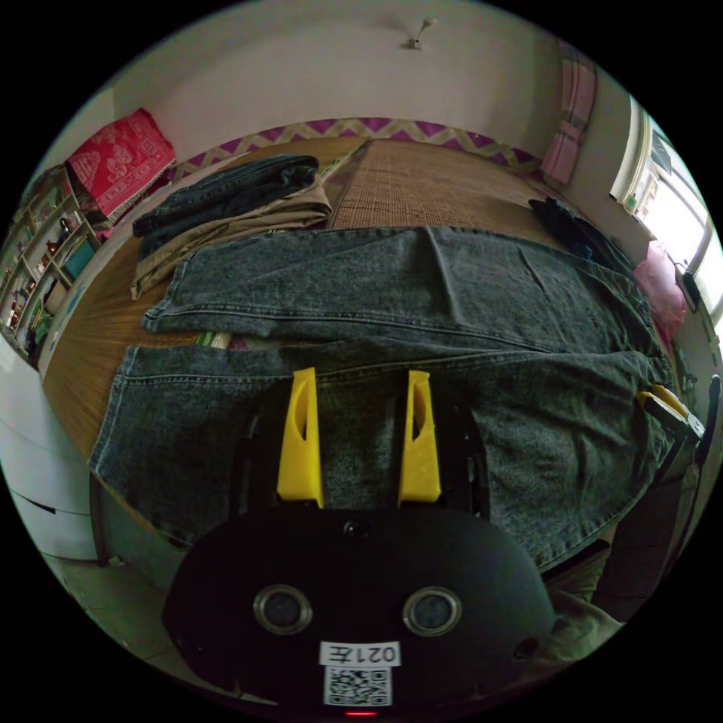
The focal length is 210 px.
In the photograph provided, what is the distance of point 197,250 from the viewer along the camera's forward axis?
0.970ft

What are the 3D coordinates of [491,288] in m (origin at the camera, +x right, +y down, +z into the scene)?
(0.200, -0.128, 0.292)

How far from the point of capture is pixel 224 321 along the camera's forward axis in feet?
0.780

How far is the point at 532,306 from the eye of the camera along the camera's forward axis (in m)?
0.284

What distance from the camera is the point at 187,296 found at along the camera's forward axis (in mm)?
260

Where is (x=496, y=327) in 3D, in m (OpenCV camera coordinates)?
(0.182, -0.057, 0.262)

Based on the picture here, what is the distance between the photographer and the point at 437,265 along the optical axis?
29.6 centimetres

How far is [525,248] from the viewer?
1.149 feet

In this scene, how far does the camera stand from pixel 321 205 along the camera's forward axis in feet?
1.159

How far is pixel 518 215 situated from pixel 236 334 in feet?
2.806

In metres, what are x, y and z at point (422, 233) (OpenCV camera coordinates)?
(0.098, -0.240, 0.326)

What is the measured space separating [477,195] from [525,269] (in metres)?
0.440

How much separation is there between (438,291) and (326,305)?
0.515ft

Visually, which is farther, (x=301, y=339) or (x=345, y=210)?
(x=345, y=210)

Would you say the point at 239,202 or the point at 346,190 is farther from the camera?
the point at 346,190

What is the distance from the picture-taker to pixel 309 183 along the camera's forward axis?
333mm

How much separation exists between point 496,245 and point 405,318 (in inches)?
11.74

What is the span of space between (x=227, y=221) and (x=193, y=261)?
4.18 inches

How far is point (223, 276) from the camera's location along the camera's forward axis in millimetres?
279

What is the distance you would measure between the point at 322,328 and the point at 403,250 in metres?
0.192
